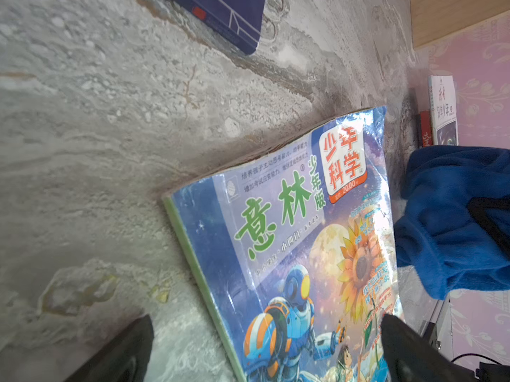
[request] would sliding the cloth seen at [457, 257] to the right take it further from the gripper?
[reply] Yep
[request] Would the fingertips overshoot the book seen at [281, 224] if the gripper advanced 10 cm?
[reply] Yep
[request] To place the book seen at [281, 224] at the cloth seen at [457, 257], which direction across the image would it travel, left or right?
[reply] Right
[request] To be at the cloth seen at [457, 257], must the book seen at [281, 224] go farther from the camera or closer to it?
[reply] Farther
